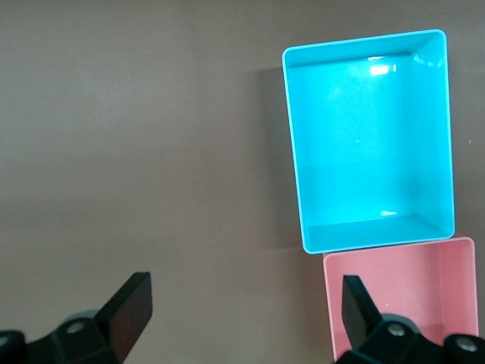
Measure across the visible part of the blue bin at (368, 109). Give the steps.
Real span ≈ 25.5 cm
Edges: (293, 150), (450, 133)
Apparent span = sqrt((450 - 293)^2 + (150 - 133)^2) = 158 px
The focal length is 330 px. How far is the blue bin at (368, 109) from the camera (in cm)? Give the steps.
Distance from the camera = focal length * real span / apparent span = 330 * 25.5 / 158 = 53.3 cm
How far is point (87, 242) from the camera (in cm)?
62.5
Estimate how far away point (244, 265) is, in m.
0.627
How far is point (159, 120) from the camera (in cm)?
59.3
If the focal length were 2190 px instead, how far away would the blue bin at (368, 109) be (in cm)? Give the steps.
Distance from the camera = focal length * real span / apparent span = 2190 * 25.5 / 158 = 353.4 cm
